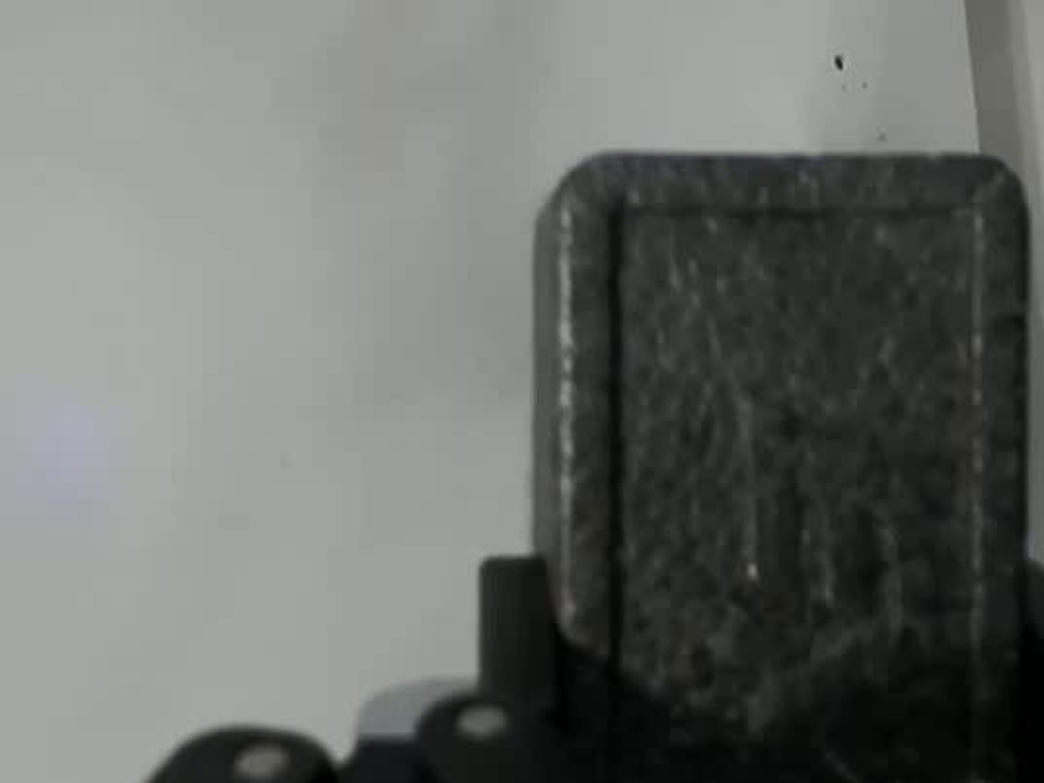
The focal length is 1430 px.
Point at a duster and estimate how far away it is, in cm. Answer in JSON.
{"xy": [797, 388], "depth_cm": 15.1}
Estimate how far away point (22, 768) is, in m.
0.212
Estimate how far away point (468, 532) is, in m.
0.249
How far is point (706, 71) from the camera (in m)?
0.278
